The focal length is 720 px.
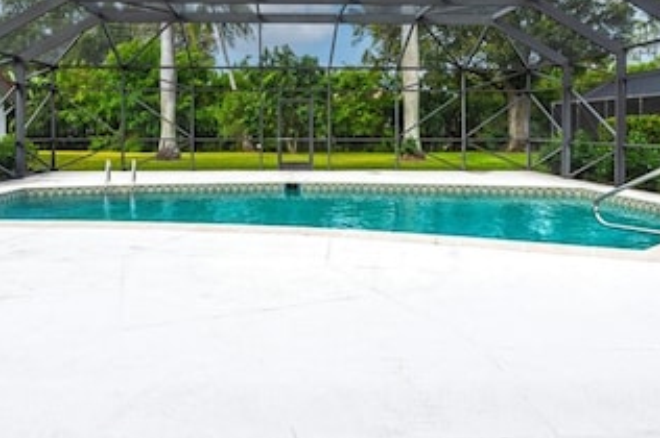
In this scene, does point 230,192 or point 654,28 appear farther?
point 654,28

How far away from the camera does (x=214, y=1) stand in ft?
36.2

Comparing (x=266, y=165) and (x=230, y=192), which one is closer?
(x=230, y=192)

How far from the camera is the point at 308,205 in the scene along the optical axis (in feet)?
36.8

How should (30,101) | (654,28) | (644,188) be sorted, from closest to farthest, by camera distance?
1. (644,188)
2. (30,101)
3. (654,28)

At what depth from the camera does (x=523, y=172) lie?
1560 centimetres

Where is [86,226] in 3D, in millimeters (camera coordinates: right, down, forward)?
(-2338, 60, 6907)

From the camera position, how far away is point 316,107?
1614 cm

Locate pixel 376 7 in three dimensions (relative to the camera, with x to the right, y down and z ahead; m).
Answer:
(0.86, -3.89, 12.93)

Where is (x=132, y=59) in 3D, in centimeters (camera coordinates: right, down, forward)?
(-438, -355, 1559)

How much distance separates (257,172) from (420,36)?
4.90 metres

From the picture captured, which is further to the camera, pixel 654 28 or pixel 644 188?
pixel 654 28

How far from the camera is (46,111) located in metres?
16.6

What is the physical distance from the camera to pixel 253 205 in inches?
441

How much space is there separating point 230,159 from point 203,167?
1222 millimetres

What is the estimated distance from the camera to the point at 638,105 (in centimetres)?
1651

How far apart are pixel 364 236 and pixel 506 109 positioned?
11.0 meters

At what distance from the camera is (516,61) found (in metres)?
16.1

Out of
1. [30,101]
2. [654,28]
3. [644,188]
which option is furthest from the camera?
[654,28]

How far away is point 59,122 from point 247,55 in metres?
5.40

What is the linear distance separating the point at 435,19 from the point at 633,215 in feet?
17.7

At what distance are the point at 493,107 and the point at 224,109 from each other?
6.23 metres

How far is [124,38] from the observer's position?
1834cm
